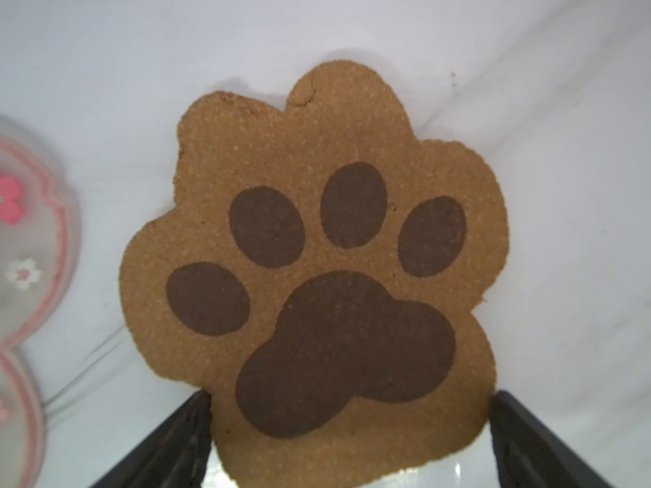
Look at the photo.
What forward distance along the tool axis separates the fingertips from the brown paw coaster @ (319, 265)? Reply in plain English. For the fingertips to be even with the brown paw coaster @ (319, 265), the arm must advance 0.015 m.
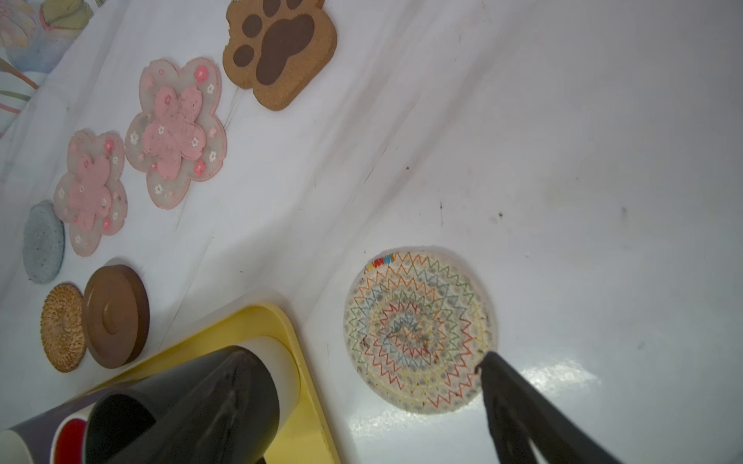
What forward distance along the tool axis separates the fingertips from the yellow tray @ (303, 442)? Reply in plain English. For the fingertips to be even with the yellow tray @ (303, 442), the arm must advance 0.051 m.
